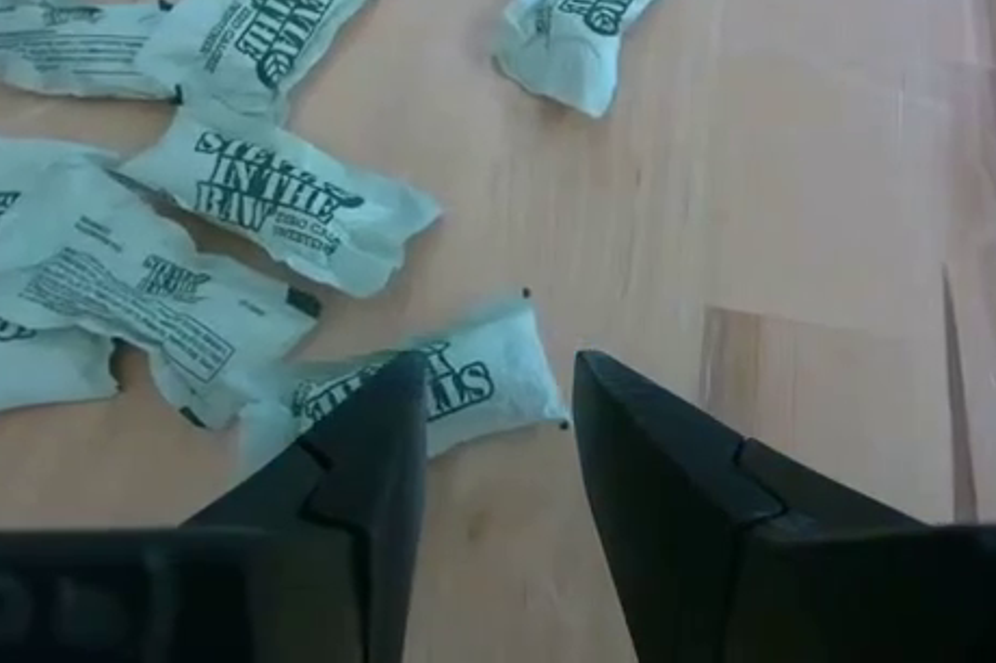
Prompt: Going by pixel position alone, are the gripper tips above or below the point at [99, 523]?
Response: The gripper tips appear above the point at [99, 523] in the photo.

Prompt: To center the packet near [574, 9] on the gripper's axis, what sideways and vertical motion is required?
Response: The gripper should go 15 mm right and 55 mm up.

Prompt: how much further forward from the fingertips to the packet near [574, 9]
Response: It's 58 mm.

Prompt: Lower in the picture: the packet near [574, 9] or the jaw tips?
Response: The jaw tips are lower in the picture.

